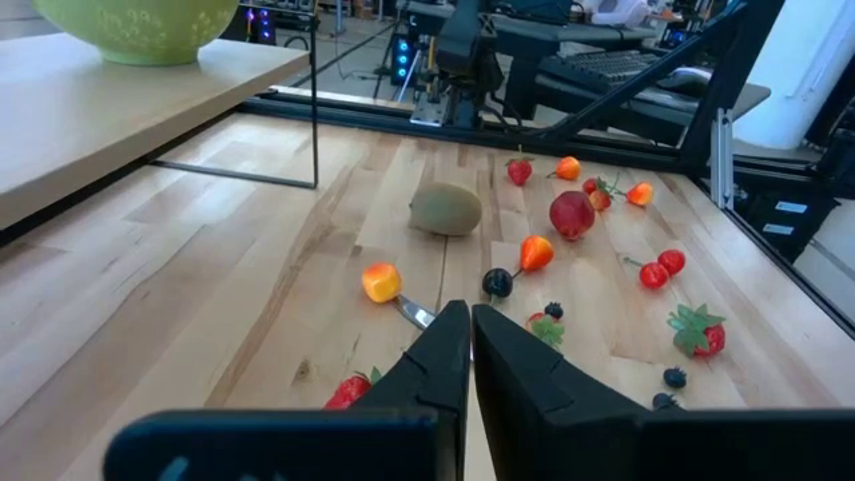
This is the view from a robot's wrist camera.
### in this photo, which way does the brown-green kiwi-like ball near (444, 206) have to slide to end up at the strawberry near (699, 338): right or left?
right

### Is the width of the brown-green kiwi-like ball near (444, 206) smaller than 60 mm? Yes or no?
yes

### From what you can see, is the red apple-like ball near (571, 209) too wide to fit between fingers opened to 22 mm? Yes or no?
yes

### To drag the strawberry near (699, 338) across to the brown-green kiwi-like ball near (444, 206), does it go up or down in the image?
up

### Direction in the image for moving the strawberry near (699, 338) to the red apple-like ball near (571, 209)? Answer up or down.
up

